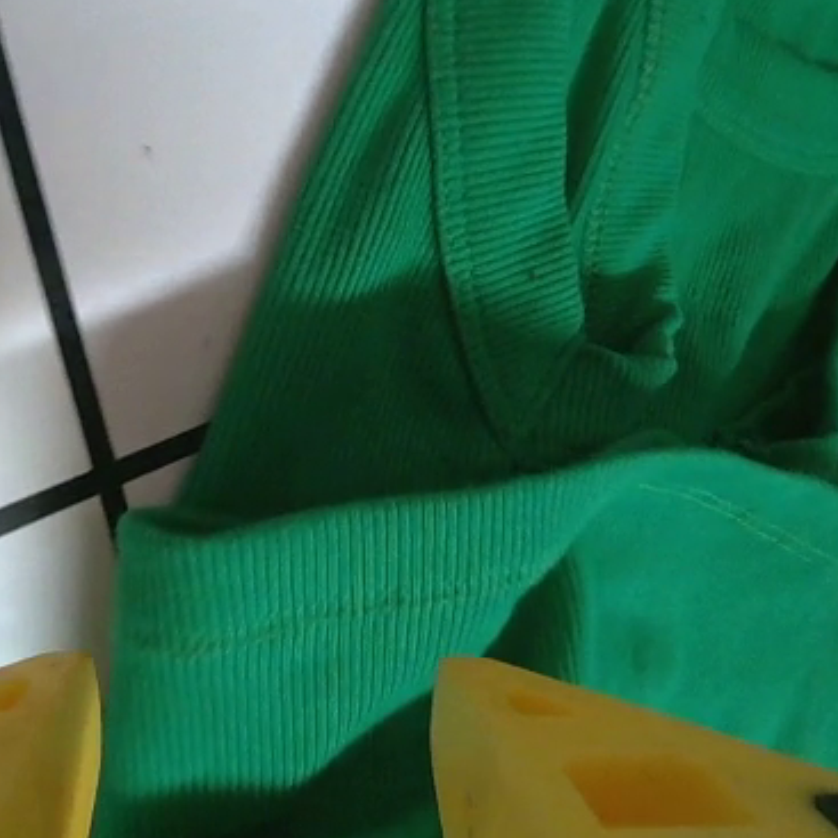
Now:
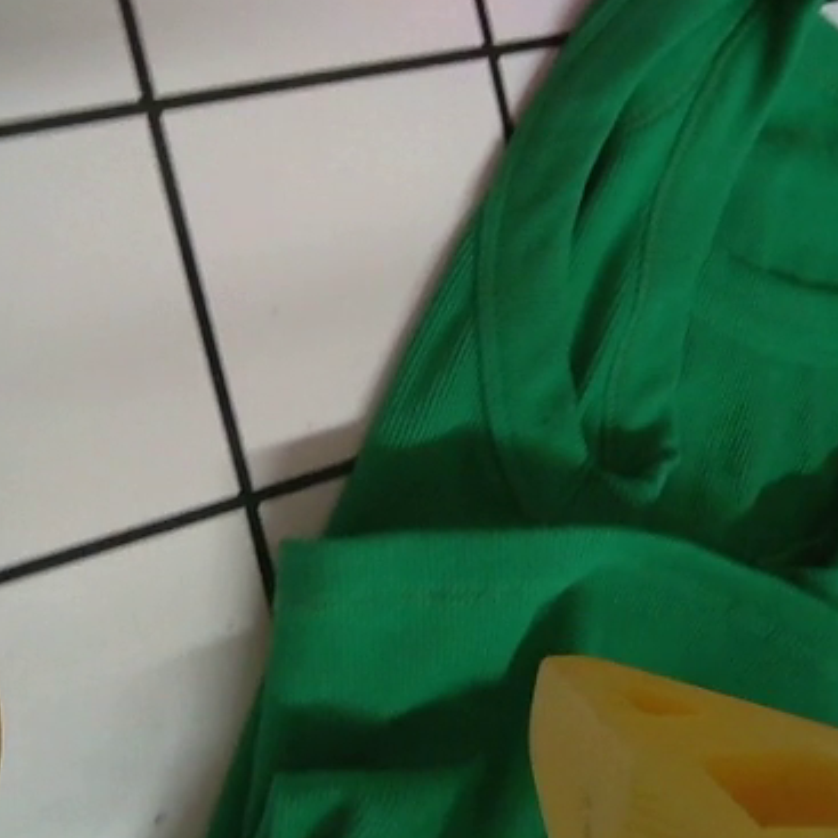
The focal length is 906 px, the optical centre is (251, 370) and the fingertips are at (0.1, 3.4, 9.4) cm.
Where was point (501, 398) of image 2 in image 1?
[465, 233]
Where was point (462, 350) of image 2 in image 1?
[408, 156]
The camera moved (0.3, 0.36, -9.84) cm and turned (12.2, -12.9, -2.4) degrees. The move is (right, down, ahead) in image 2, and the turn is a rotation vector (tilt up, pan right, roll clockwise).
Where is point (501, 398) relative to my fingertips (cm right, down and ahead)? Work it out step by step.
In image 1: (465, 233)
Lens distortion: small
With the camera's turn undone = (465, 233) rotated by (-12.2, 12.9, 2.4) degrees = (696, 439)
Parallax in x = 696 - 501 = 195 px
Pixels from centre = 696 - 251 = 445 px
Depth = (focal length × move right - pixels from centre × move ahead) / parallax = (906 × 0.3 - 445 × (-9.84)) / 195 = (271.8 - (-4378.8)) / 195 = 4650.6 / 195 = 23.8 cm
Right of the camera = (x - centre x) × depth / focal length = (501 - 251) × 23.8 / 906 = 6.6 cm
Down from the camera = (y - centre y) × depth / focal length = (398 - 370) × 23.8 / 906 = 0.7 cm
From the fingertips = (right, down, depth) - fingertips = (6.6, 0.7, 23.8) - (0.1, 3.4, 9.4) = (6.5, -2.7, 14.4) cm
Would closing now pinch that exact spot? no
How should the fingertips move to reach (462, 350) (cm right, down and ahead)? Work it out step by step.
In image 1: (408, 156)
Lens distortion: small
With the camera's turn undone = (408, 156) rotated by (-12.2, 12.9, 2.4) degrees = (629, 357)
Parallax in x = 629 - 462 = 167 px
Pixels from centre = 629 - 251 = 378 px
Depth = (focal length × move right - pixels from centre × move ahead) / parallax = (906 × 0.3 - 378 × (-9.84)) / 167 = (271.8 - (-3719.52)) / 167 = 3991.32 / 167 = 23.9 cm
Right of the camera = (x - centre x) × depth / focal length = (462 - 251) × 23.9 / 906 = 5.6 cm
Down from the camera = (y - centre y) × depth / focal length = (350 - 370) × 23.9 / 906 = -0.5 cm
From the fingertips = (right, down, depth) - fingertips = (5.6, -0.5, 23.9) - (0.1, 3.4, 9.4) = (5.5, -3.9, 14.5) cm
Would closing now pinch that exact spot? no
